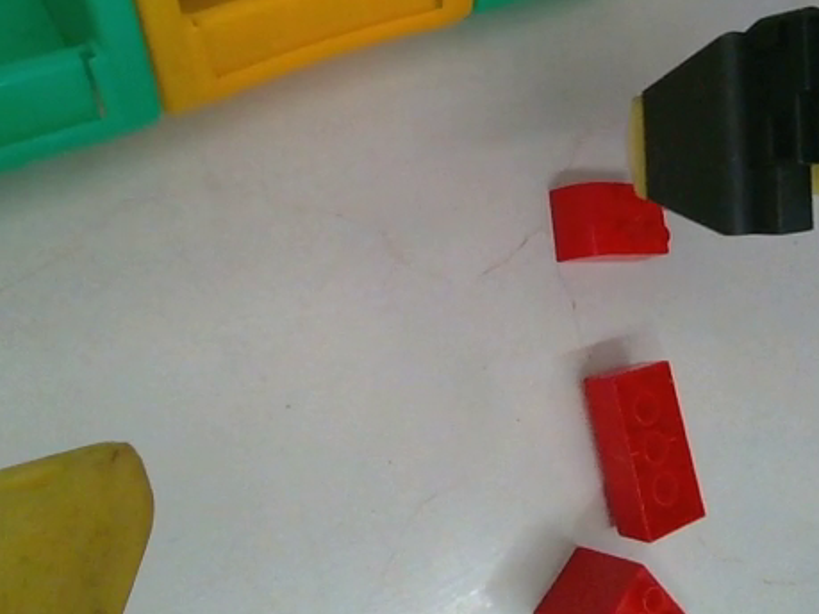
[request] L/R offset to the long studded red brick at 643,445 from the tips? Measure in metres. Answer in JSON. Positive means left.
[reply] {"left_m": -0.059}
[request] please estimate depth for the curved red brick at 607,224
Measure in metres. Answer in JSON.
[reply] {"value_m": 0.293}
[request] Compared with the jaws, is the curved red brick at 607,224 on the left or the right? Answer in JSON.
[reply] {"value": "right"}
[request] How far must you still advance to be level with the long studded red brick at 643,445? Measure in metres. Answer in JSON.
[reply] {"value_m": 0.140}
